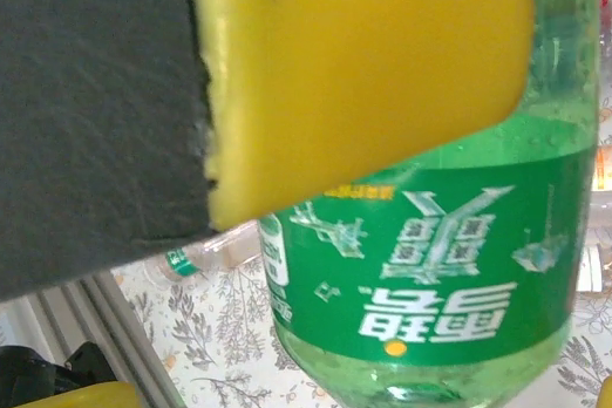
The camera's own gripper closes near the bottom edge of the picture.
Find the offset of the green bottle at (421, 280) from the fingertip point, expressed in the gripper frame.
0.7 centimeters right; 3.6 centimeters up; 1.2 centimeters back
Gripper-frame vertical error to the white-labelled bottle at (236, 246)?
13.6 centimeters down
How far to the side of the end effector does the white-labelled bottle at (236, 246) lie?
12.4 centimeters left
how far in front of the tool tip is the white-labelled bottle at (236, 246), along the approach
about 33.4 centimeters
